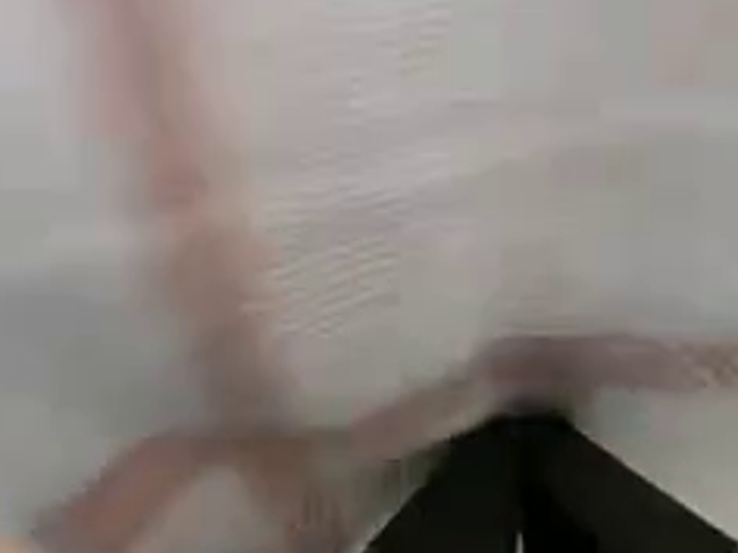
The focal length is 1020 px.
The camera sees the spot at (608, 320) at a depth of 103 mm.
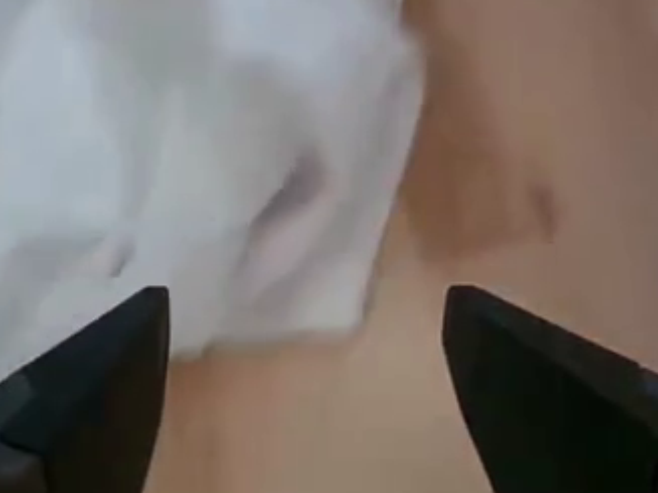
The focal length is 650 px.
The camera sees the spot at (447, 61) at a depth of 243 mm.
